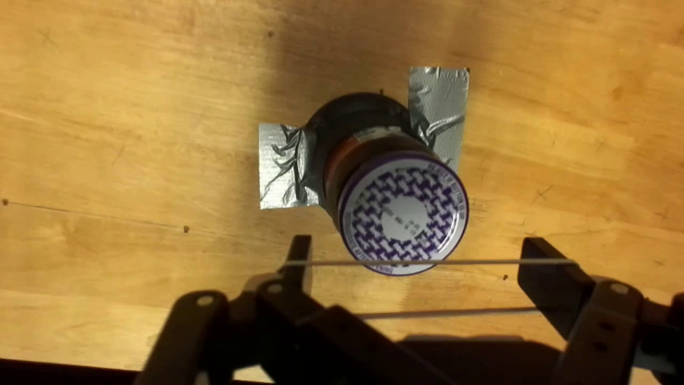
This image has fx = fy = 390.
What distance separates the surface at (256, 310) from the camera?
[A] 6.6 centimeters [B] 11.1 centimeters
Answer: B
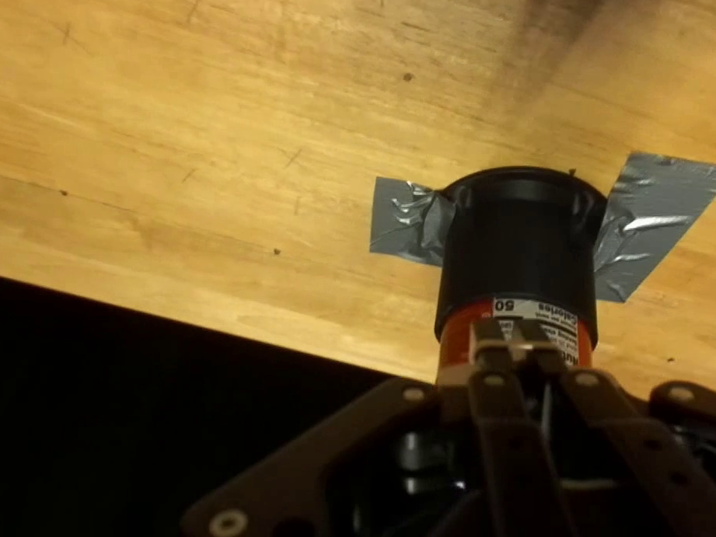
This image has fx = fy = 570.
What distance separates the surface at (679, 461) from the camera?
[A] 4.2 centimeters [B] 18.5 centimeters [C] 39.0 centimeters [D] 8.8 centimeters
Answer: D
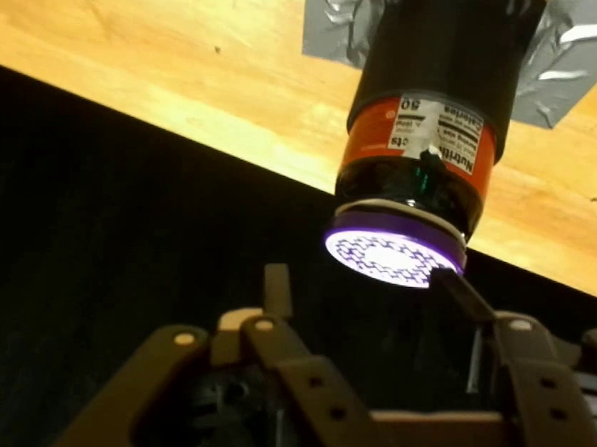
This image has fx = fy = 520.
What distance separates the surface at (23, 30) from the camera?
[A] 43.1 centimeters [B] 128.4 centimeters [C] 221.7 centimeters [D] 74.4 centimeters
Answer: A
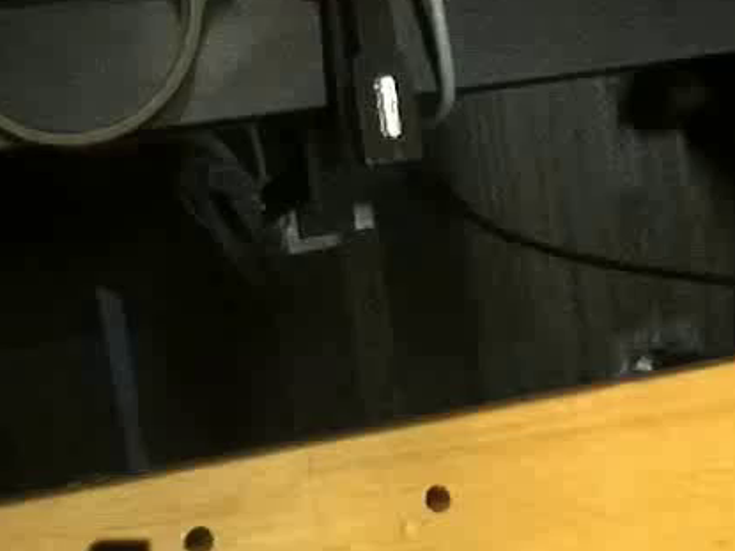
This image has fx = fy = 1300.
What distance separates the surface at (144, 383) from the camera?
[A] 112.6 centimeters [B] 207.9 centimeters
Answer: A
